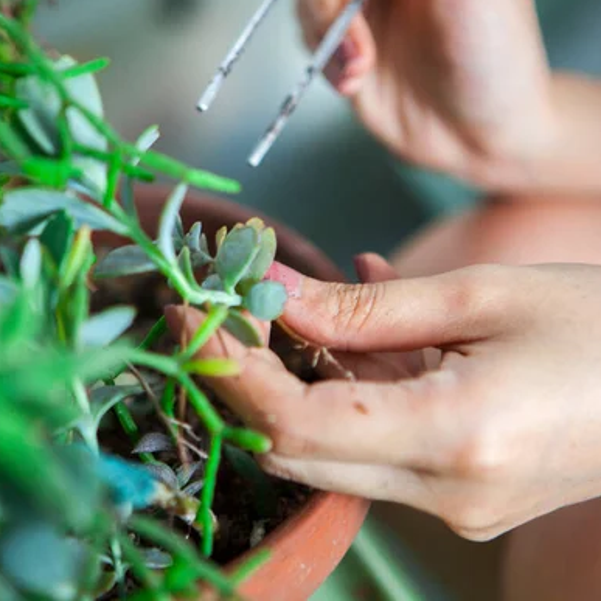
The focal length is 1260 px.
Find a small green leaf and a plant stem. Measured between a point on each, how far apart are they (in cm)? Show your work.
Small green leaf: at (47, 205), depth ≈ 32.1 cm
Plant stem: at (208, 494), depth ≈ 34.9 cm
Difference in the image plane ≈ 8.8 cm
Depth difference = 34.9 − 32.1 = 2.8 cm
Straight-line distance = √(difference in the image plane² + depth difference²) = √(8.8² + 2.8²) = 9.2 cm
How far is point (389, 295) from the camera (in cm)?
37.5
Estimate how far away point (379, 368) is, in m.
0.389
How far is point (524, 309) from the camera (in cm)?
37.3
